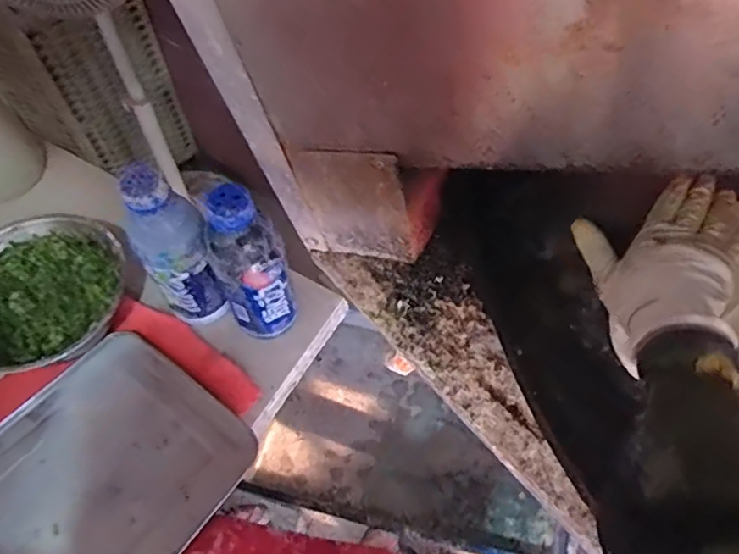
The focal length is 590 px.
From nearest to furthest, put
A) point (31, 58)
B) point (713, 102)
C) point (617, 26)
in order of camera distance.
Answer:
point (617, 26), point (713, 102), point (31, 58)

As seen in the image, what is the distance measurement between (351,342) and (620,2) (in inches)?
28.96

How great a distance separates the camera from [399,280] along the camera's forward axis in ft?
1.988

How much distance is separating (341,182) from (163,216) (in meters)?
0.167

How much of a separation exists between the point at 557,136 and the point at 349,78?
14.9 centimetres

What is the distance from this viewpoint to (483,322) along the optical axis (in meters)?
0.575

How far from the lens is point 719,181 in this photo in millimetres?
506

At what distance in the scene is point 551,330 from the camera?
0.490 meters

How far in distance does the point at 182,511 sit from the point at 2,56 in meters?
1.161

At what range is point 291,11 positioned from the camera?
34.8 cm

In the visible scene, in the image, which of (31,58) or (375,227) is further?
(31,58)

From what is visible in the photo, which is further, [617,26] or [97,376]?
[97,376]

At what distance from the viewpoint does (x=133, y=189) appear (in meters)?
0.521

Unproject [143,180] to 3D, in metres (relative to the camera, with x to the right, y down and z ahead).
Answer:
(-0.194, -0.082, 0.524)

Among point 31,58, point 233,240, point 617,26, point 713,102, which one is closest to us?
point 617,26

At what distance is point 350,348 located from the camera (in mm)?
971

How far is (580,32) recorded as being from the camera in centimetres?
32.2

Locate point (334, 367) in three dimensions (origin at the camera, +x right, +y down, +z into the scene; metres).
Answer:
(-0.055, 0.147, 0.954)

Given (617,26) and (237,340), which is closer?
(617,26)

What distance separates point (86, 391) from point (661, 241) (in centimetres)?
58.7

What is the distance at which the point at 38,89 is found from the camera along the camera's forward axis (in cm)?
135.4

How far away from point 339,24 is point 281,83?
6.7 centimetres

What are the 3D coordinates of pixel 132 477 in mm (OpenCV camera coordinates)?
(-234, 200, 595)
